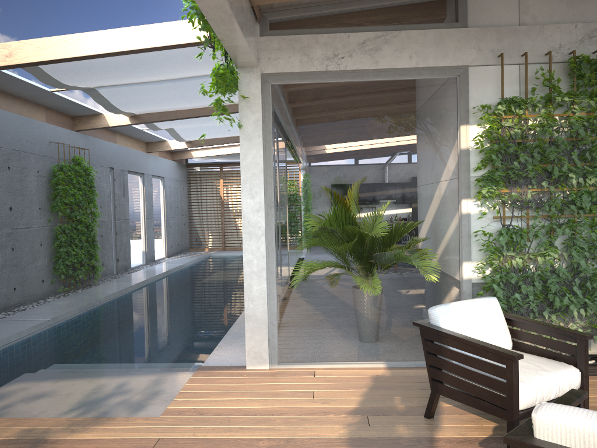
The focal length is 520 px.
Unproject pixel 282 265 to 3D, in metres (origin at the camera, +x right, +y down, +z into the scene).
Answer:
(-0.15, 0.37, 4.70)

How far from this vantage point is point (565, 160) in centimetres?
434

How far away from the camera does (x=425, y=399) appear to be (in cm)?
386

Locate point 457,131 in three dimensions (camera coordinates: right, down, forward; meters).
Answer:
(1.41, -0.82, 4.58)

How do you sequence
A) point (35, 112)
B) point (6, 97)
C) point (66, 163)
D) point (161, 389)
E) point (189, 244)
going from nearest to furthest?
1. point (161, 389)
2. point (6, 97)
3. point (35, 112)
4. point (66, 163)
5. point (189, 244)

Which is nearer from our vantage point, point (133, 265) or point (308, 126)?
point (308, 126)

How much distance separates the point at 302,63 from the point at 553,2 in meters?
2.23

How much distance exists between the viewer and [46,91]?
8248mm

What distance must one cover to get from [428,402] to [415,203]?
1793mm

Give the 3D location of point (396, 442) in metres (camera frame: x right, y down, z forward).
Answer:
(0.60, 1.34, 3.17)

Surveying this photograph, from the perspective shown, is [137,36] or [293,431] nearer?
[293,431]

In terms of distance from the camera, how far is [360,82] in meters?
4.61

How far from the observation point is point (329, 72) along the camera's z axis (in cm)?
458

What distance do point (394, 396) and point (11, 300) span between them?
6.52 meters

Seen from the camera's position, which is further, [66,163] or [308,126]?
[66,163]

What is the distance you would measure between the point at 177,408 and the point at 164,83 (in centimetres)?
601

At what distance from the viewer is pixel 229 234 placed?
1833cm

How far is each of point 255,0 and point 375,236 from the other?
7.28 feet

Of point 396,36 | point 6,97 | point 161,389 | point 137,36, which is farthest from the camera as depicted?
point 6,97

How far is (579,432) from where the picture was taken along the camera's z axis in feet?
5.47

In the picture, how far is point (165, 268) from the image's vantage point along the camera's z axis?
1319 centimetres

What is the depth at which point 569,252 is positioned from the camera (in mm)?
4380

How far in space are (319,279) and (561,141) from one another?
234cm
